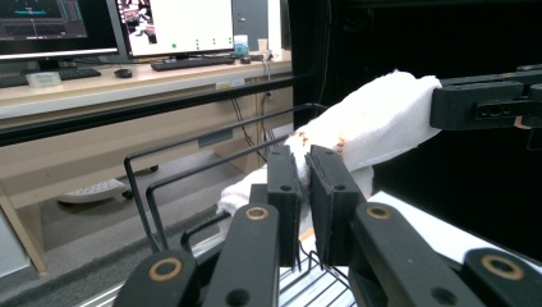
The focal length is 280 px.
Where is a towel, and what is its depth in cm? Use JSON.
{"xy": [373, 125], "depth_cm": 14.5}
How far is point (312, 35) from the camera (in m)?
1.327
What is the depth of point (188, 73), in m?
1.316
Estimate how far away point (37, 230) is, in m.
1.325
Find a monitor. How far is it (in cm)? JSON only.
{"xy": [174, 28], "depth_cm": 149.3}
